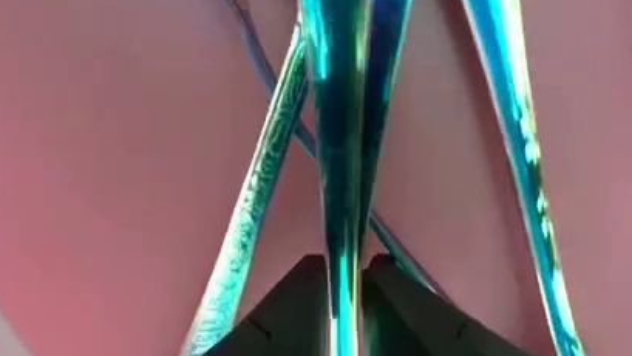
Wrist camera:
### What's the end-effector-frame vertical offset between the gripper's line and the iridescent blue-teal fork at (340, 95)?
It's 3.9 cm up.

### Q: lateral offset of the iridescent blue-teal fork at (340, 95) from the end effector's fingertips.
Probably 0.2 cm to the left.

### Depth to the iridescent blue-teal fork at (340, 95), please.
It's 9.5 cm away.

